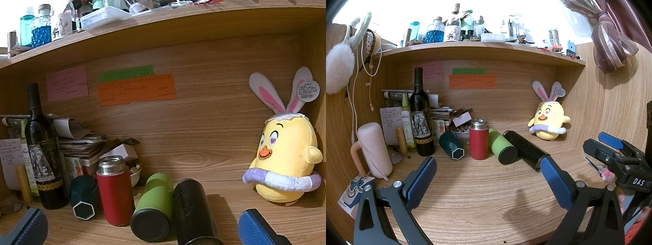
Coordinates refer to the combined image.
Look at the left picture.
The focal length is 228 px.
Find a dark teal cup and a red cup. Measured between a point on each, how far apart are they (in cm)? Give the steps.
Dark teal cup: pixel (83, 197), depth ≈ 44.6 cm
Red cup: pixel (115, 194), depth ≈ 40.6 cm
Difference in the image plane ≈ 7.1 cm
Depth difference = 44.6 - 40.6 = 4.0 cm
Distance = √(difference in the image plane² + depth difference²) = √(7.1² + 4.0²) = 8.1 cm
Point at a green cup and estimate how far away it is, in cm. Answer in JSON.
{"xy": [154, 206], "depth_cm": 35.7}
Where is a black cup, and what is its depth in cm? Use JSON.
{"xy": [195, 228], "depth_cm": 28.5}
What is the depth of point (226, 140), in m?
0.534
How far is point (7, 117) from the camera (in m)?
0.547
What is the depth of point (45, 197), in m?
0.503
